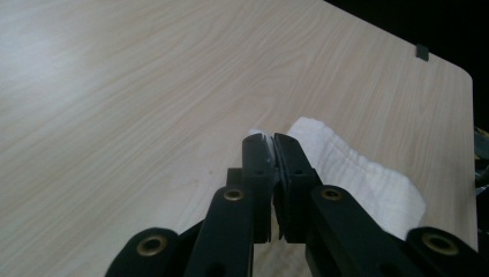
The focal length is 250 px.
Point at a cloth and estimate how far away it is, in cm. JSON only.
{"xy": [384, 192], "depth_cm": 24.0}
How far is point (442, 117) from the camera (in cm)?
32.8
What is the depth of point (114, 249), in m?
0.169
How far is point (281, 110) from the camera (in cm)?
27.6
